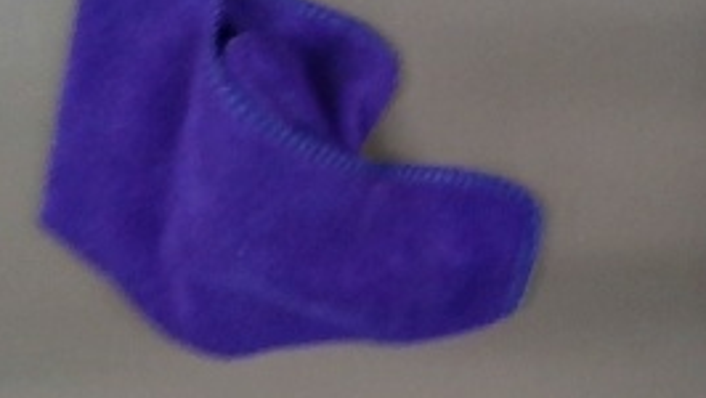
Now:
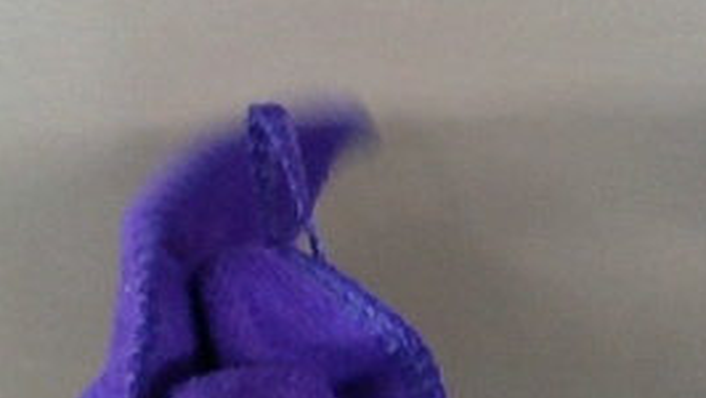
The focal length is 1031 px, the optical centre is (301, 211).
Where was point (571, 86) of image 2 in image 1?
out of view
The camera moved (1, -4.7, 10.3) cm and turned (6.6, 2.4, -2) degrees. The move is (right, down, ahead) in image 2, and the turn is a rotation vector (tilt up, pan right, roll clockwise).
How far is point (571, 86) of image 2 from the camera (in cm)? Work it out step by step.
In image 1: out of view, so can't triangulate
Estimated depth ≈ 24.0 cm
